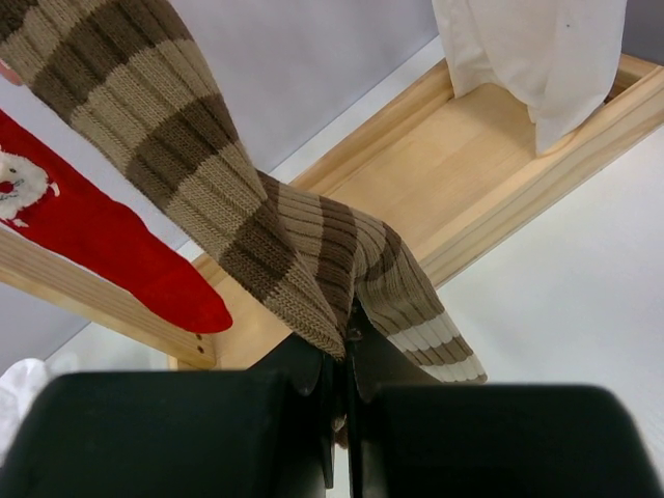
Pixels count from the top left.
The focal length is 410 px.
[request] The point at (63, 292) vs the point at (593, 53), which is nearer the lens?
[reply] the point at (593, 53)
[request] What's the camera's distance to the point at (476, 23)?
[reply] 41.8 cm
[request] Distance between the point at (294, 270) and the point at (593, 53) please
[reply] 31.2 cm
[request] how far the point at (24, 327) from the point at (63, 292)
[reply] 50.2 cm
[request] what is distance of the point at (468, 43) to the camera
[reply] 45.4 cm
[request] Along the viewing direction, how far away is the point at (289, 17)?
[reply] 57.4 cm
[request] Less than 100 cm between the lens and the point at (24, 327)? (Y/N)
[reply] Y
